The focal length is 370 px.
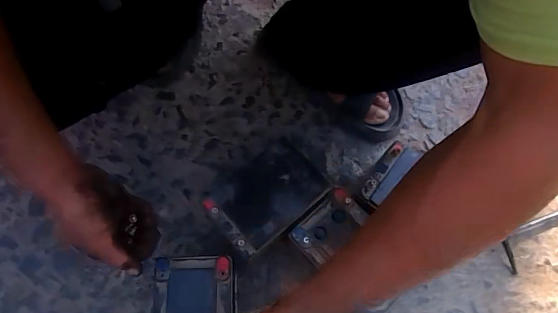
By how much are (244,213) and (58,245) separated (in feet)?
1.004

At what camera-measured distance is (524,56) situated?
0.204m

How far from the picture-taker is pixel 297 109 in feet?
2.080

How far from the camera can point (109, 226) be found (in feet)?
1.191

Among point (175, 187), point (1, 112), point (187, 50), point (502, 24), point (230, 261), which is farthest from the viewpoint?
point (187, 50)

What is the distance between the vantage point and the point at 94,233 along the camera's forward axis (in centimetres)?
35.2

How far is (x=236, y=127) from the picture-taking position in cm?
61.8

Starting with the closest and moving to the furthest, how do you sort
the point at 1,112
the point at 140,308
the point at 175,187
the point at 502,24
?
the point at 502,24 → the point at 1,112 → the point at 140,308 → the point at 175,187

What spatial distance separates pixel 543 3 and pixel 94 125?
60.8cm

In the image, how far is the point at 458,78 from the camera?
0.683 metres

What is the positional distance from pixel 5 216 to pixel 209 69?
1.322 feet

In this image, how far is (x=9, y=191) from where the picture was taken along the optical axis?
0.566 meters

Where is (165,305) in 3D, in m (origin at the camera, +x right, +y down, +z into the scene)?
(-0.137, 0.180, 0.433)

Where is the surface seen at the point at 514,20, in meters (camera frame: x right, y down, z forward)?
(0.116, -0.068, 0.197)

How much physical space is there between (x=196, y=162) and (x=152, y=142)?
0.082 meters

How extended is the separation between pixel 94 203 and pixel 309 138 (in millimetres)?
359

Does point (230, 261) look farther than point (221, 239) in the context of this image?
No

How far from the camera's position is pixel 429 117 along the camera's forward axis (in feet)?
2.155

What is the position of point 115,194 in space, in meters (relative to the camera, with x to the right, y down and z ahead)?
(-0.186, 0.043, 0.409)

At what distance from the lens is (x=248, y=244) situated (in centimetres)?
45.7

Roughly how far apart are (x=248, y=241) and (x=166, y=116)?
27.9 cm

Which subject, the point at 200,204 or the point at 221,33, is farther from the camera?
the point at 221,33
